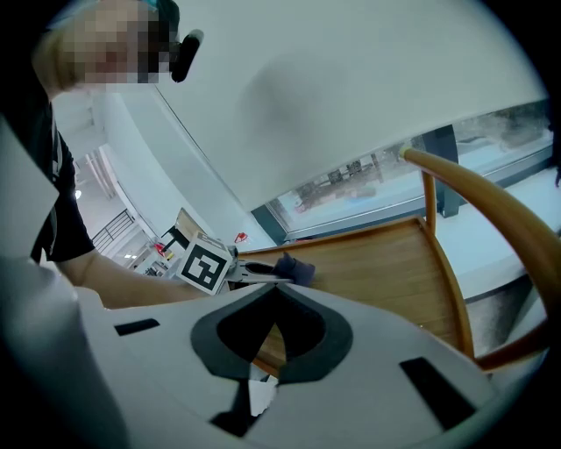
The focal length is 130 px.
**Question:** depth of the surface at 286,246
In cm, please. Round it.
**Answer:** About 40 centimetres.

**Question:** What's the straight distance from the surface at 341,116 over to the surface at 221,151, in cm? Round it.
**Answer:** The distance is about 52 centimetres.

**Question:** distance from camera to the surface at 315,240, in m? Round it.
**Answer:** The depth is 0.34 metres.

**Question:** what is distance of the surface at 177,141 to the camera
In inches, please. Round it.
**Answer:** About 21 inches.

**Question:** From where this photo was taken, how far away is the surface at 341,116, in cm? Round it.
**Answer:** The surface at 341,116 sits about 30 centimetres away.

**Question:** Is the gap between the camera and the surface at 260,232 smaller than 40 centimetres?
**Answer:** no

